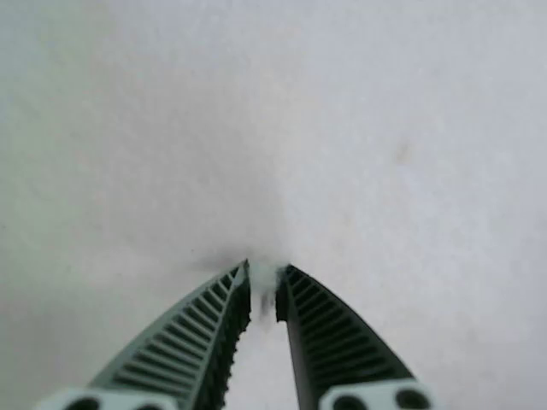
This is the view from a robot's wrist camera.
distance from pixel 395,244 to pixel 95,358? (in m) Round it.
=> Going straight from pixel 395,244 to pixel 95,358 covers 0.11 m.
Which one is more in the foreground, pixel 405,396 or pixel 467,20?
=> Looking at pixel 405,396 and pixel 467,20, the camera sits closer to pixel 405,396.
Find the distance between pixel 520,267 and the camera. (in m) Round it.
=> The z-distance from the camera to pixel 520,267 is 0.14 m.
